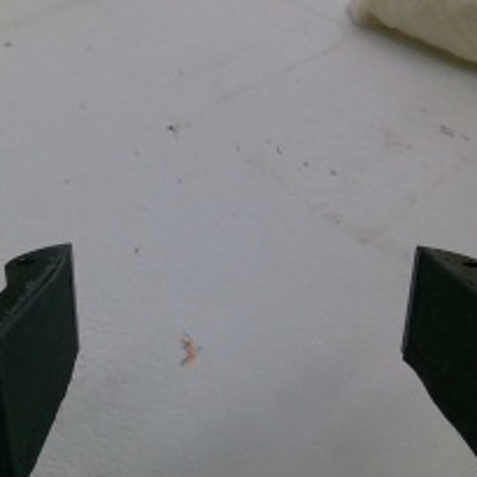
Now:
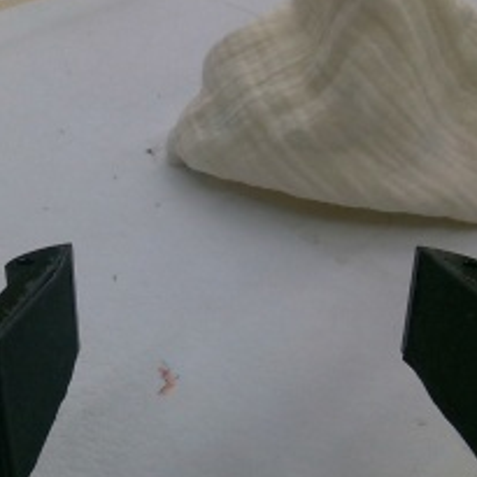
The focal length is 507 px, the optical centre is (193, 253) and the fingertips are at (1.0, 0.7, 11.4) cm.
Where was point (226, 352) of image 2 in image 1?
[248, 326]
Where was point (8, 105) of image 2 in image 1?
[27, 79]
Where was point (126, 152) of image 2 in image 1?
[147, 128]
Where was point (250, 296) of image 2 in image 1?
[272, 272]
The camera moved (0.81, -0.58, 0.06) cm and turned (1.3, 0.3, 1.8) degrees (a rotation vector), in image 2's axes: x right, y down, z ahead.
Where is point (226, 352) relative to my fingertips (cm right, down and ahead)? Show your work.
Same point in image 1: (248, 326)
Lens distortion: small
Corrected for the turn = (248, 326) rotated by (-1.3, -0.3, -1.8) degrees = (248, 336)
Parallax in x = 248 - 226 = 22 px
Pixels from centre = 248 - 193 = 55 px
Depth = (focal length * move right - pixels from centre * move ahead) / parallax = (507 * 0.81 - 55 * 0.06) / 22 = (410.67 - 3.3) / 22 = 407.37 / 22 = 18.5 cm
Right of the camera = (x - centre x) * depth / focal length = (226 - 193) * 18.5 / 507 = 1.2 cm
Down from the camera = (y - centre y) * depth / focal length = (352 - 253) * 18.5 / 507 = 3.6 cm
From the fingertips = (right, down, depth) - fingertips = (1.2, 3.6, 18.5) - (1.0, 0.7, 11.4) = (0.2, 2.9, 7.1) cm
Between the fingers? no
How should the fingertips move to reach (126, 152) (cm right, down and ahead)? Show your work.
Same point in image 1: (147, 128)
Lens distortion: small
Corrected for the turn = (147, 128) rotated by (-1.3, -0.3, -1.8) degrees = (141, 142)
Parallax in x = 141 - 126 = 15 px
Pixels from centre = 141 - 193 = -52 px
Depth = (focal length * move right - pixels from centre * move ahead) / parallax = (507 * 0.81 - (-52) * 0.06) / 15 = (410.67 - (-3.12)) / 15 = 413.79 / 15 = 27.6 cm
Right of the camera = (x - centre x) * depth / focal length = (126 - 193) * 27.6 / 507 = -3.6 cm
Down from the camera = (y - centre y) * depth / focal length = (152 - 253) * 27.6 / 507 = -5.5 cm
From the fingertips = (right, down, depth) - fingertips = (-3.6, -5.5, 27.6) - (1.0, 0.7, 11.4) = (-4.6, -6.2, 16.2) cm
Between the fingers? no
